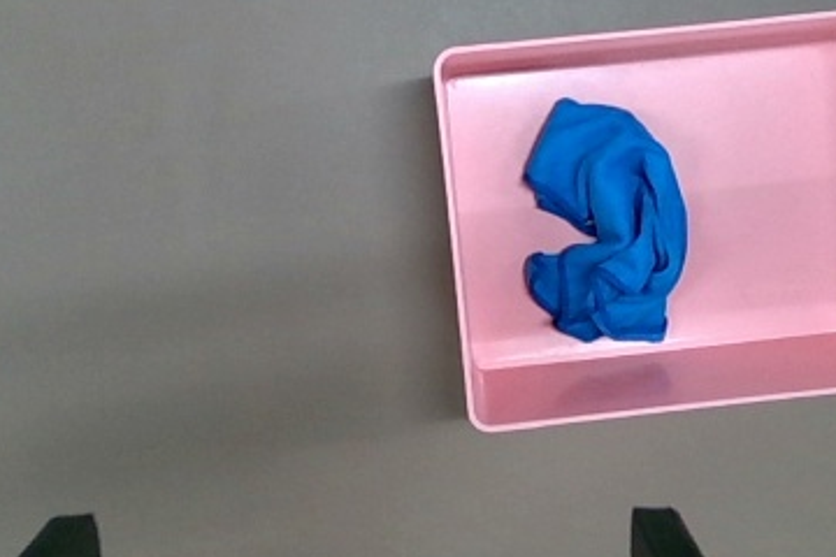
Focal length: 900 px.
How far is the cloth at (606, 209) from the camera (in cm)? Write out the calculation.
Real size ≈ 15.9 cm
Edge pixels: (606, 107), (606, 335)
Apparent size = 335 − 107 = 228 px
Distance = focal length × real size / apparent size = 900 × 15.9 / 228 = 62.8 cm
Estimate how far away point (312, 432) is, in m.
0.67
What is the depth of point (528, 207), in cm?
65.0
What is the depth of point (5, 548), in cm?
67.1
